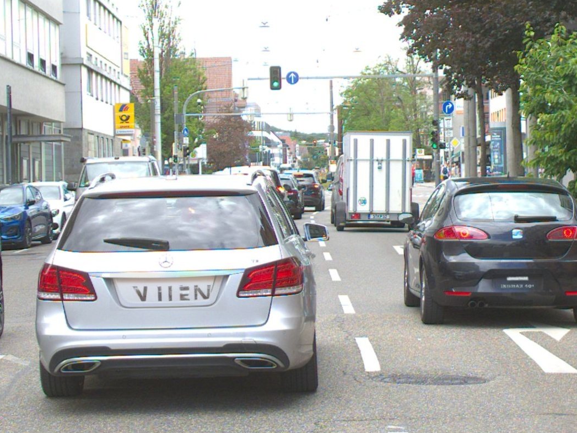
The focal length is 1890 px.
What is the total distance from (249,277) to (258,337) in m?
0.38

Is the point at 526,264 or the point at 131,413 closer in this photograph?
the point at 131,413

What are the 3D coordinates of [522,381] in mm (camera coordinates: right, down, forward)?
(1679, 1176, 13534)

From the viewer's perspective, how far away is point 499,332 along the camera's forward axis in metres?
17.6

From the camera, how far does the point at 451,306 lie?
59.0ft

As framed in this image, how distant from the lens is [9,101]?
60349mm

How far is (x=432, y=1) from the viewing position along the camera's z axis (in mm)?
43705

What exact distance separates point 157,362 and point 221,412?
26.0 inches

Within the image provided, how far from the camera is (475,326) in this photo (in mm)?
18115

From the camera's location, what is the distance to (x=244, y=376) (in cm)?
1154

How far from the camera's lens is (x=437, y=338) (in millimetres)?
16788

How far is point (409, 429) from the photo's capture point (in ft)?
36.9

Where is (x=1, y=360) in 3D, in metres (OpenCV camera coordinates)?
(-2.36, 1.18, 15.61)

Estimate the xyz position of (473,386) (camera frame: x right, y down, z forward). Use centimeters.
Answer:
(132, 120, 1340)

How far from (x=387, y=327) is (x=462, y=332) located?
0.81m

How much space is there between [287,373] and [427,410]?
96 centimetres

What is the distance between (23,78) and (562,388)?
167ft

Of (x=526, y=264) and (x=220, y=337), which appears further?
(x=526, y=264)

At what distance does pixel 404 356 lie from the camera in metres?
15.2

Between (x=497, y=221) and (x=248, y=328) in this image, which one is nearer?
(x=248, y=328)

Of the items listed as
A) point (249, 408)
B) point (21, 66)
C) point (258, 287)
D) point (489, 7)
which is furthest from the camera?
point (21, 66)

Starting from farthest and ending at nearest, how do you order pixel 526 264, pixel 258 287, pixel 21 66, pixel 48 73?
pixel 48 73 → pixel 21 66 → pixel 526 264 → pixel 258 287

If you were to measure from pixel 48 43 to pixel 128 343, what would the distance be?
2351 inches
